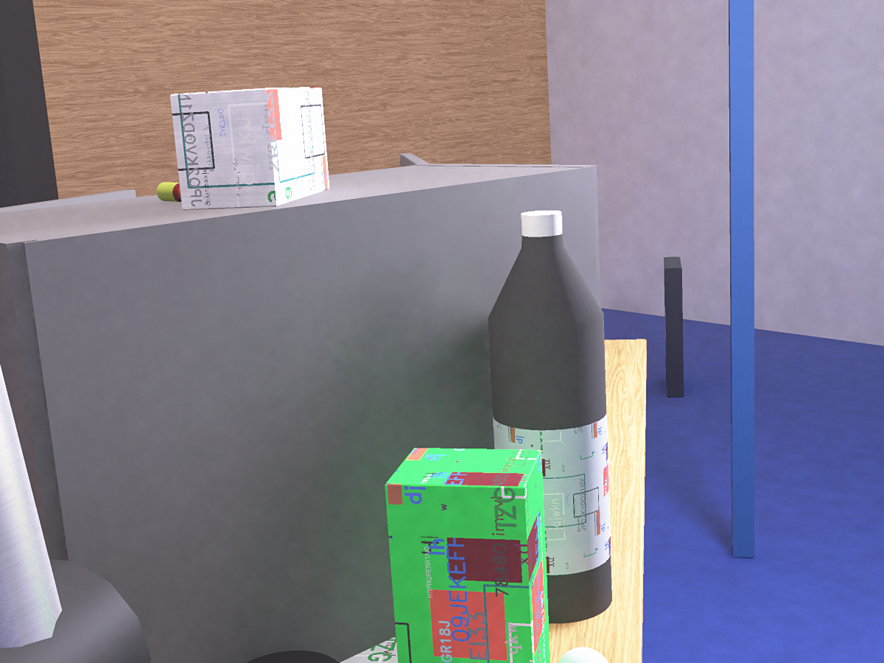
Between the box located at [250, 146] and the spot at [783, 437], the nearer to the camera turns out to be the box located at [250, 146].
The bottle located at [557, 410] sits 81.9 cm from the camera.
Straight-line distance, the bottle located at [557, 410] to the box located at [250, 146]: 29.0 cm.
